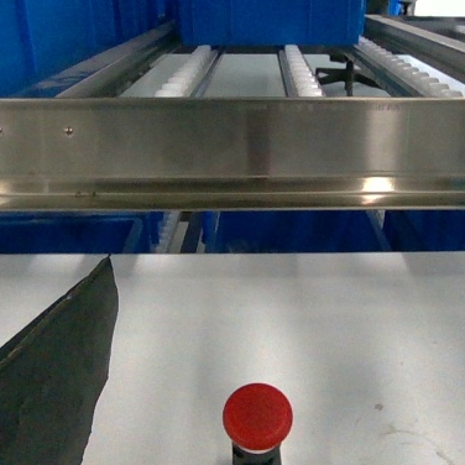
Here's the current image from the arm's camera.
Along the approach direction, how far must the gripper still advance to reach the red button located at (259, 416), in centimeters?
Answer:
It's 9.1 cm.
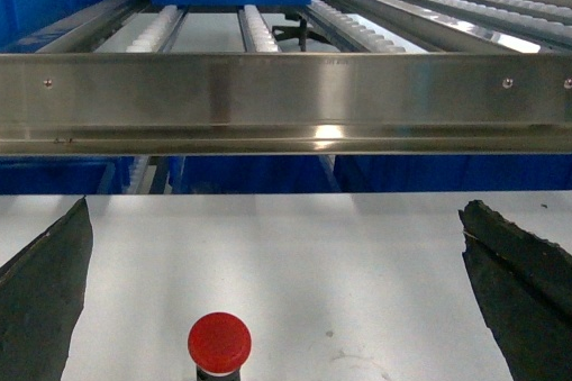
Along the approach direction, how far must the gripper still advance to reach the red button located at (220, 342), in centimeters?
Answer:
It's 9.1 cm.
